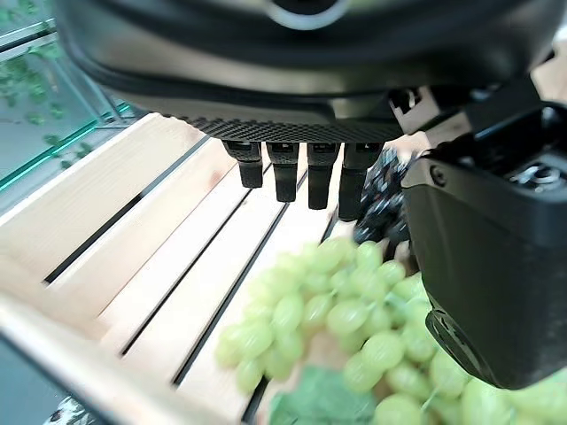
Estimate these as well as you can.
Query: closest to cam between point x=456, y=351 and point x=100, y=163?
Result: Point x=456, y=351.
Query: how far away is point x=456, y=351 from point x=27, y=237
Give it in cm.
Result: 31.7 centimetres.
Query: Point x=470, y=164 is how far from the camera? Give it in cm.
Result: 5.9 centimetres.
